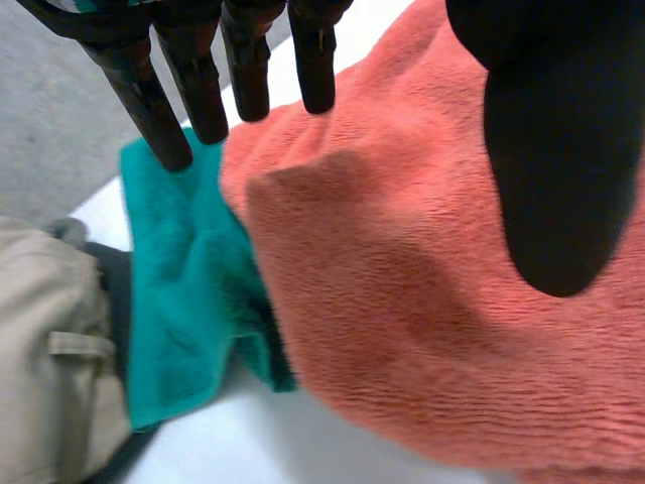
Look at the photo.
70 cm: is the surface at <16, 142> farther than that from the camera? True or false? False.
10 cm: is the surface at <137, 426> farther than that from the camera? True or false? True.
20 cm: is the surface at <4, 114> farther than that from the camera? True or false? True.
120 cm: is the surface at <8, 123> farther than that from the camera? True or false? False.
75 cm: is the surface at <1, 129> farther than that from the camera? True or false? False.
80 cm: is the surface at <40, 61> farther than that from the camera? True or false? False.
